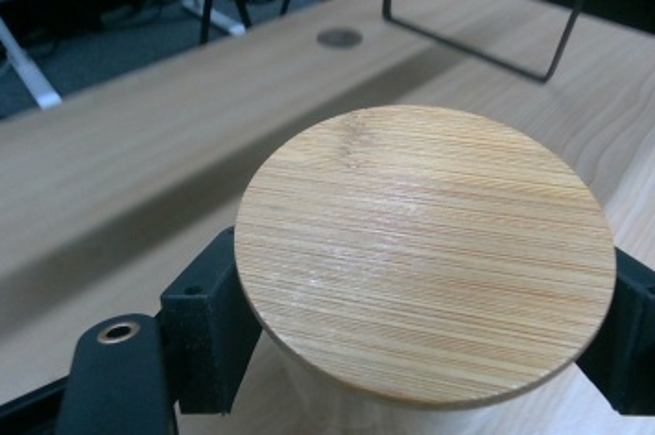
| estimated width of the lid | 71 mm. |
